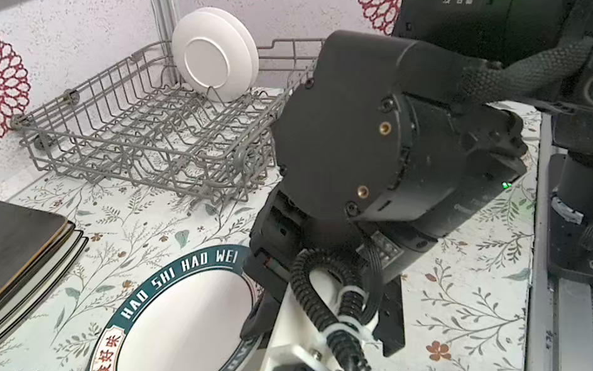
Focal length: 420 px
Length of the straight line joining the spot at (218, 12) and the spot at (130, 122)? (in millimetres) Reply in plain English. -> Around 271 mm, point to point.
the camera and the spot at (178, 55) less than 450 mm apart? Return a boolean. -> false
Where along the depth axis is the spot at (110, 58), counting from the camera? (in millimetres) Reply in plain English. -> About 847 mm from the camera.
